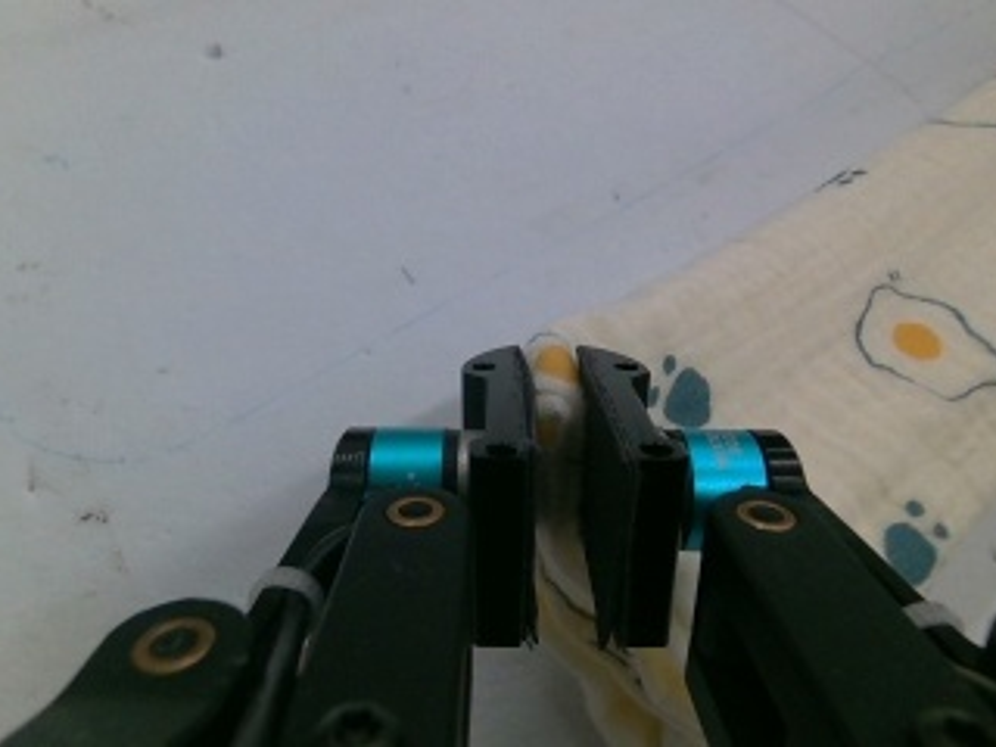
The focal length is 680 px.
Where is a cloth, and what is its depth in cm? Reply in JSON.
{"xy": [901, 328], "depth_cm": 15.5}
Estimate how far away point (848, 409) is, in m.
0.13
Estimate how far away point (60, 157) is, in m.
0.17
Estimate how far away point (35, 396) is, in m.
0.14
